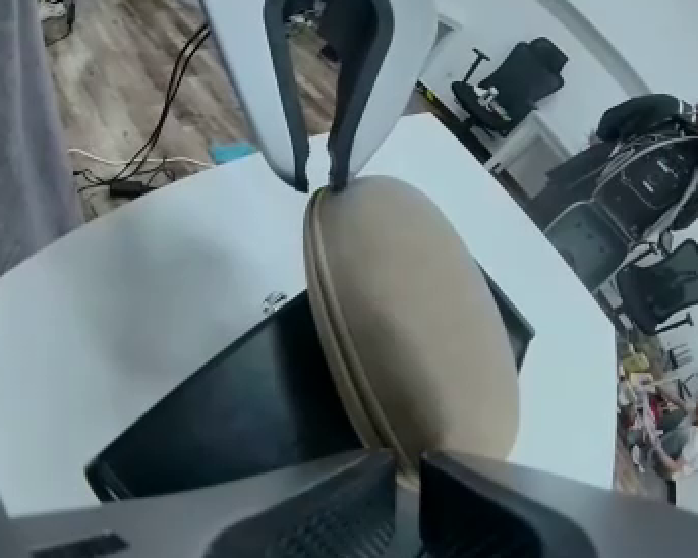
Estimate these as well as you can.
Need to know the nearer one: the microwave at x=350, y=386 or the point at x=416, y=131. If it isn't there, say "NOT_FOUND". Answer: NOT_FOUND
Now find how far the point at x=133, y=402 is from the black tray at x=200, y=402. If it isn't there, say "NOT_FOUND". Answer: Somewhere around 79 mm.
